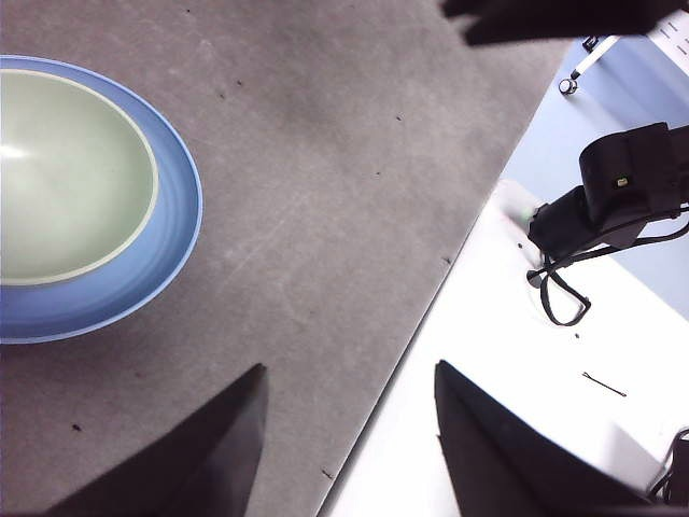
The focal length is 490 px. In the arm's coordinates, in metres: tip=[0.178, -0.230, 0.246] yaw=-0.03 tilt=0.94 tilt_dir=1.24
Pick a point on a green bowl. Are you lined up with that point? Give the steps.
Green bowl: at (78, 162)
Spot straight below the gripper: (219, 475)
Error right in the picture ≈ -0.125 m
Error up in the picture ≈ 0.192 m
Picture right, in the arm's axes = (cos(yaw), sin(yaw)) = (cos(-0.03), sin(-0.03)) = (1.000, -0.030)
Picture up, in the arm's axes = (-sin(yaw), cos(yaw)) = (0.030, 1.000)
Move = error right × picture right + error up × picture up = -0.125 × (1.000, -0.030) + 0.192 × (0.030, 1.000) = (-0.119, 0.196) m
Goal = tip + move = (0.178, -0.230) + (-0.119, 0.196) = (0.059, -0.034) m
Length of the move = √((-0.119)² + 0.196²) = 0.229 m
Lined up (within 0.02 m)? 0.229 ≥ 0.02, so no
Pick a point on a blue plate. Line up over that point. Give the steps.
Blue plate: at (72, 307)
Spot straight below the gripper: (219, 475)
Error right in the picture ≈ -0.101 m
Error up in the picture ≈ 0.084 m
Picture right, in the arm's axes = (cos(yaw), sin(yaw)) = (cos(-0.03), sin(-0.03)) = (1.000, -0.030)
Picture up, in the arm's axes = (-sin(yaw), cos(yaw)) = (0.030, 1.000)
Move = error right × picture right + error up × picture up = -0.101 × (1.000, -0.030) + 0.084 × (0.030, 1.000) = (-0.098, 0.087) m
Goal = tip + move = (0.178, -0.230) + (-0.098, 0.087) = (0.080, -0.143) m
Length of the move = √((-0.098)² + 0.087²) = 0.131 m
Lined up before moving (within 0.02 m)? 0.131 ≥ 0.02, so no
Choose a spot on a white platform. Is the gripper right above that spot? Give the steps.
White platform: at (487, 323)
Spot straight below the gripper: (219, 475)
Error right in the picture ≈ 0.225 m
Error up in the picture ≈ 0.136 m
Picture right, in the arm's axes = (cos(yaw), sin(yaw)) = (cos(-0.03), sin(-0.03)) = (1.000, -0.030)
Picture up, in the arm's axes = (-sin(yaw), cos(yaw)) = (0.030, 1.000)
Move = error right × picture right + error up × picture up = 0.225 × (1.000, -0.030) + 0.136 × (0.030, 1.000) = (0.229, 0.129) m
Goal = tip + move = (0.178, -0.230) + (0.229, 0.129) = (0.407, -0.101) m
Length of the move = √(0.229² + 0.129²) = 0.263 m
Lined up (within 0.02 m)? 0.263 ≥ 0.02, so no
